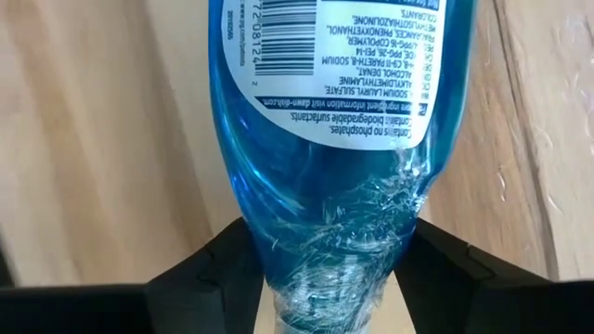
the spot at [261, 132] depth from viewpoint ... 7 centimeters
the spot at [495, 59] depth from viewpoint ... 11 centimeters
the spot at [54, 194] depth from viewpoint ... 13 centimeters
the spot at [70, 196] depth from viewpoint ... 13 centimeters
